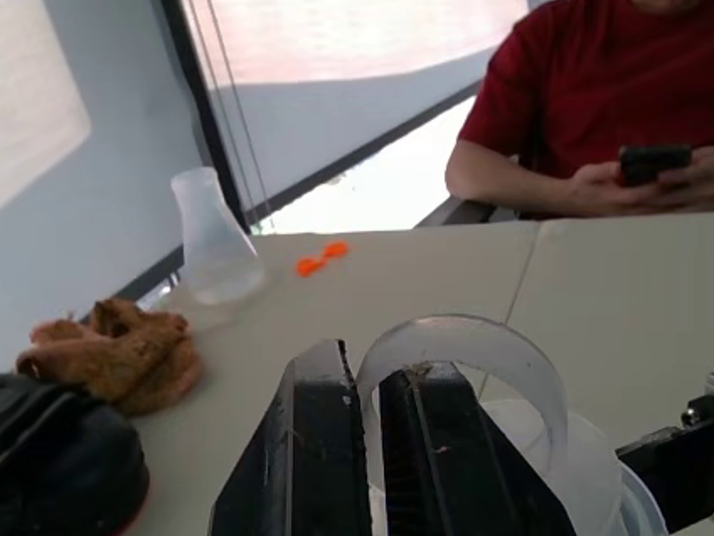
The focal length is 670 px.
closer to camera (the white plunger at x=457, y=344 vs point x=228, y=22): The white plunger at x=457, y=344
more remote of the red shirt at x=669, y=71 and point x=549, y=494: The red shirt at x=669, y=71
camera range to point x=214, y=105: 109.6cm
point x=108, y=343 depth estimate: 51.0cm
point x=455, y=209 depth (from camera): 114.2cm
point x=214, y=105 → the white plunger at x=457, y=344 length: 107.5cm
